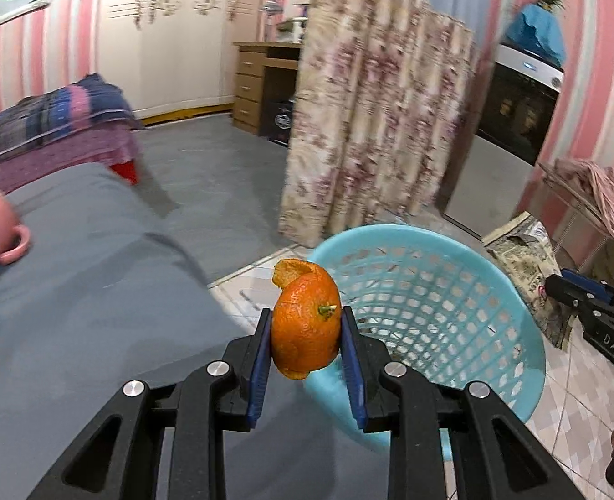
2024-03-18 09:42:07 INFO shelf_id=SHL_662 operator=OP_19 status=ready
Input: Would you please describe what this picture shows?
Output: A black gripper holds a wrinkled orange object between a grey-covered surface and a turquoise plastic basket, in a room with a floral curtain and pink striped walls.
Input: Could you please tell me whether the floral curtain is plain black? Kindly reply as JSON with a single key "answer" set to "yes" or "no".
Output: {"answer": "no"}
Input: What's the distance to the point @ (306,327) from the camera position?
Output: about 0.100 m
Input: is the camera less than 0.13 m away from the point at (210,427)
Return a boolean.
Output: true
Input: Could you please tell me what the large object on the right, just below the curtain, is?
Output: It is a turquoise plastic basket with holes in its sides.
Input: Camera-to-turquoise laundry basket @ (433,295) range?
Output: about 0.336 m
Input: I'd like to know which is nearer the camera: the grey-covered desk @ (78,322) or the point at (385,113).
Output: the grey-covered desk @ (78,322)
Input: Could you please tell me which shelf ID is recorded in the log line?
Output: The shelf ID recorded in the log line is SHL_662.
